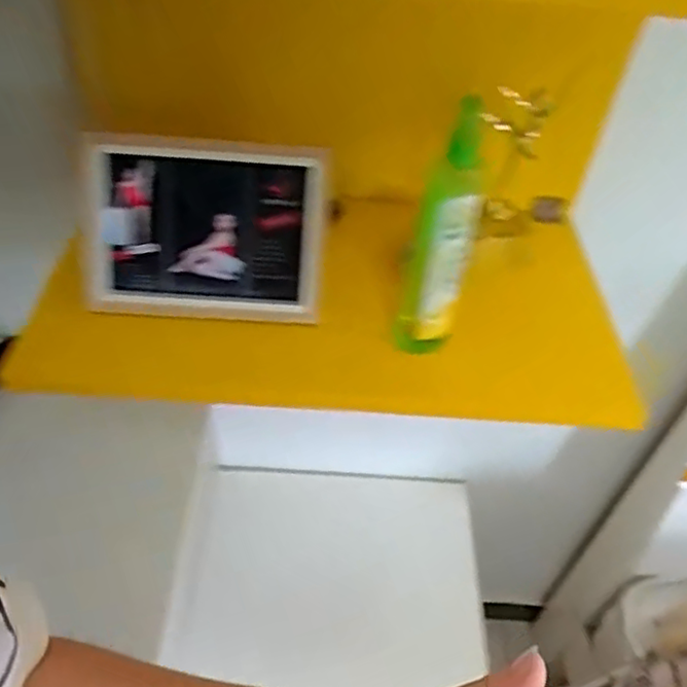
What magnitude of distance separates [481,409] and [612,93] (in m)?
0.317

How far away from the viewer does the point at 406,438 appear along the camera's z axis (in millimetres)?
1002

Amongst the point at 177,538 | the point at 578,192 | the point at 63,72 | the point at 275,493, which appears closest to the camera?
the point at 63,72

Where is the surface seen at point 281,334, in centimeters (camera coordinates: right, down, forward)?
(-5.0, -0.7, 54.3)

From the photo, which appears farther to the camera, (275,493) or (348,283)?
(275,493)

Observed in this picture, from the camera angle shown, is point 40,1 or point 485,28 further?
point 485,28

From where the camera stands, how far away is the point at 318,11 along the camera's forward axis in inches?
16.40

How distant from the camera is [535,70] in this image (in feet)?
1.739

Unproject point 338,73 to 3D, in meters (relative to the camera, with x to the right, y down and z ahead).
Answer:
(-0.004, -0.215, 0.539)

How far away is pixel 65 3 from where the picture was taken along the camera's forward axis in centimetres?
39.6

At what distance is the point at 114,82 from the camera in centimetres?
50.8

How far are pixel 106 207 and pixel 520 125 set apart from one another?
341mm

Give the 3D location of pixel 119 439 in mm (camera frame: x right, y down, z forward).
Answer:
(-241, 104, 729)

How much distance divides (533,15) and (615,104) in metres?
0.201

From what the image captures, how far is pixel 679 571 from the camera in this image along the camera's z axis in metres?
1.021

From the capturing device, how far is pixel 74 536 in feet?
2.518

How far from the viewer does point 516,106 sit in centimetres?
55.0

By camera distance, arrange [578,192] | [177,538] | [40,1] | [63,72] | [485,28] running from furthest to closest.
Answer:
[177,538]
[578,192]
[63,72]
[485,28]
[40,1]

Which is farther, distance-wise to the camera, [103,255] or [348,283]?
[348,283]

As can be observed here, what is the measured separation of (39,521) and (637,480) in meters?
0.825

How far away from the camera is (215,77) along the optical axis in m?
0.492

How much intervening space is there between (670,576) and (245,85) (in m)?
0.942

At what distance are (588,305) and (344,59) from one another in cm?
30.5
